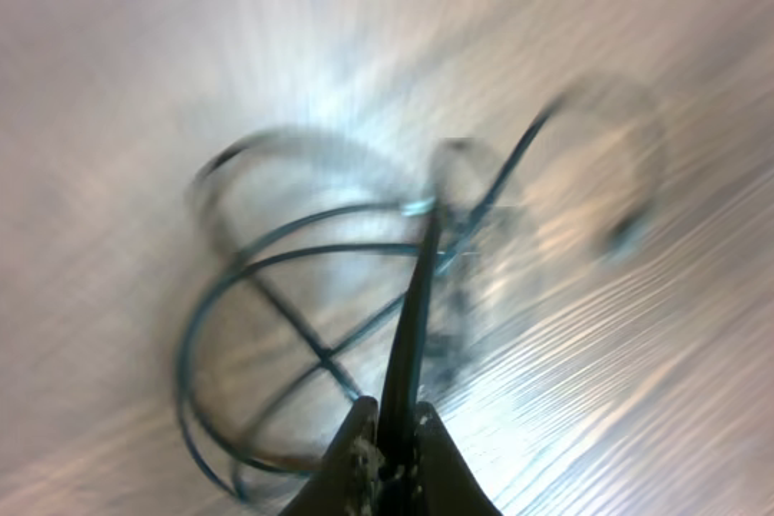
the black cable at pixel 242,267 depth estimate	26.6 centimeters
